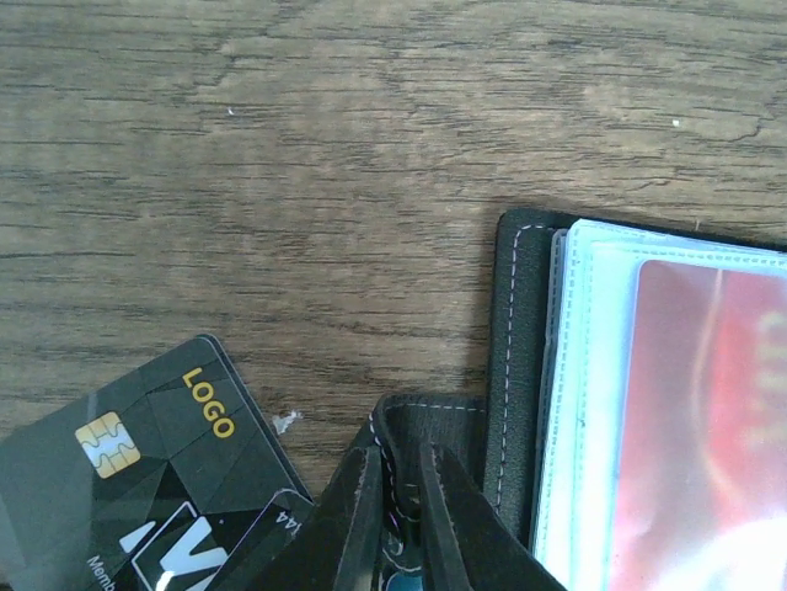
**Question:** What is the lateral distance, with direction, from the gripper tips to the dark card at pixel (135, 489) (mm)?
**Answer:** left by 53 mm

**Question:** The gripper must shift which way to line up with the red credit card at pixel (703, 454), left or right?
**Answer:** right

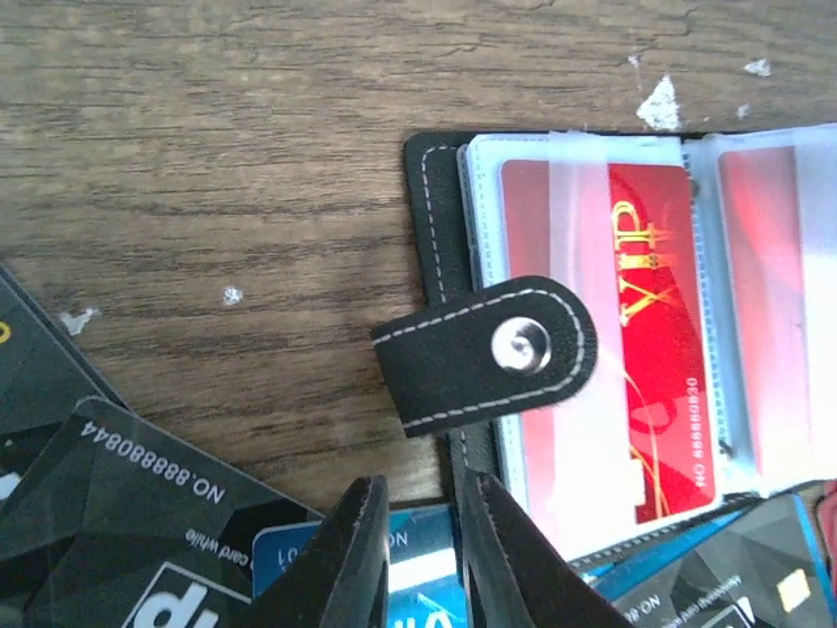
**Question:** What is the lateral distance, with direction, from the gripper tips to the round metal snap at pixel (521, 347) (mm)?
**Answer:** right by 15 mm

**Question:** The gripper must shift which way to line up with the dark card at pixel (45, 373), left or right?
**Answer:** left

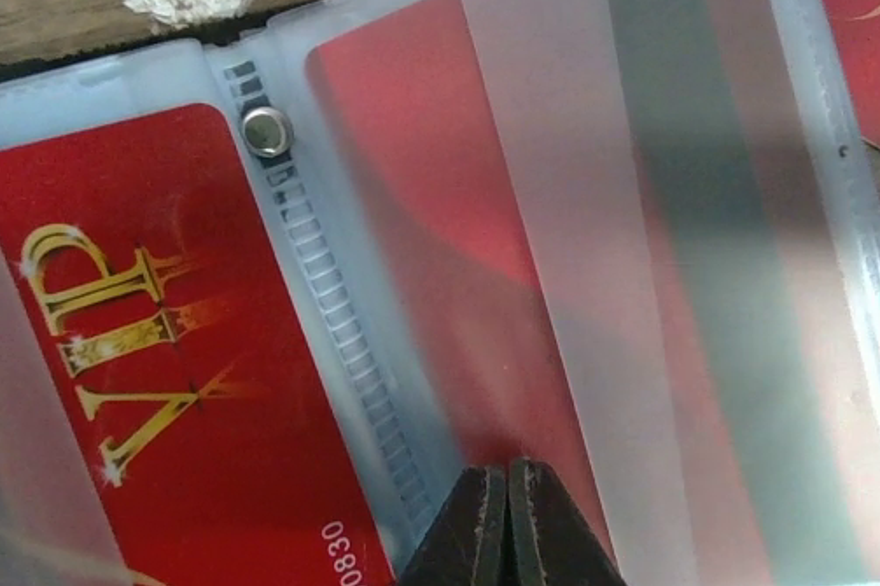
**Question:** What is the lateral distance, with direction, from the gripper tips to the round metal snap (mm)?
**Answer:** left by 30 mm

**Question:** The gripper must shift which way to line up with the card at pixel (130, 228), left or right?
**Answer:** left

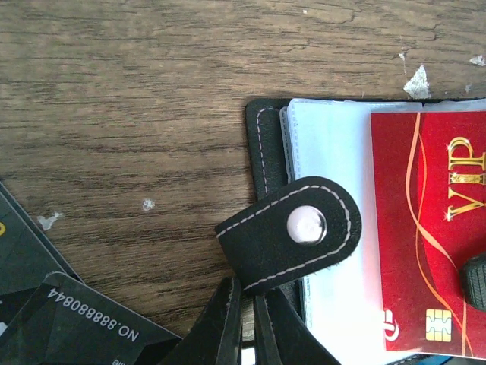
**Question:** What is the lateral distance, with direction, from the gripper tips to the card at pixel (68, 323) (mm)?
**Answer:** left by 49 mm

